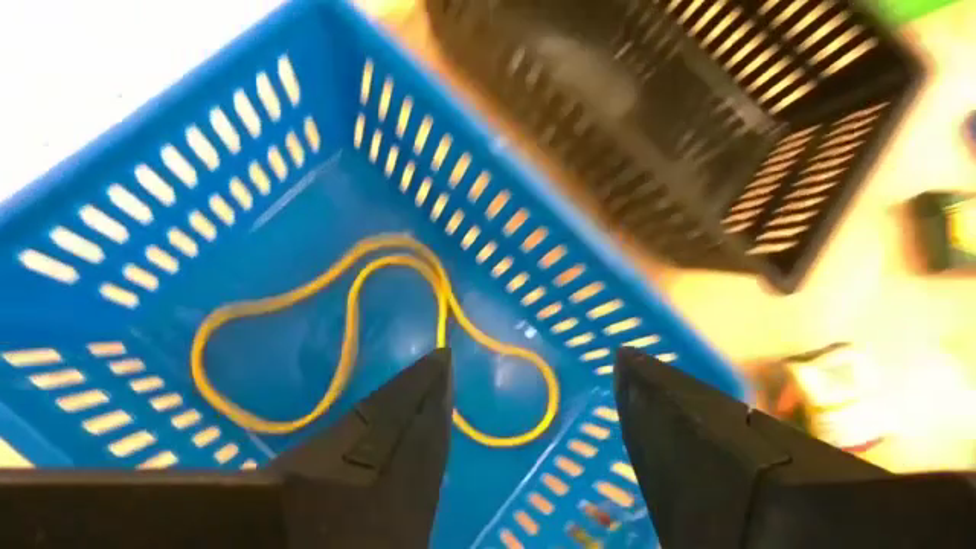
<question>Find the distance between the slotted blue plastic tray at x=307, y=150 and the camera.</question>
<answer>The slotted blue plastic tray has a depth from the camera of 6.1 in.</answer>
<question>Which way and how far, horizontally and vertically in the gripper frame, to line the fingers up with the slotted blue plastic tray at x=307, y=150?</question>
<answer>The sideways and vertical offset from the gripper's axis to the slotted blue plastic tray at x=307, y=150 is 2.7 in to the left and 1.6 in up.</answer>
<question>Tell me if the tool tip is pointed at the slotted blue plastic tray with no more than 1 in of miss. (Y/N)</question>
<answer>N</answer>
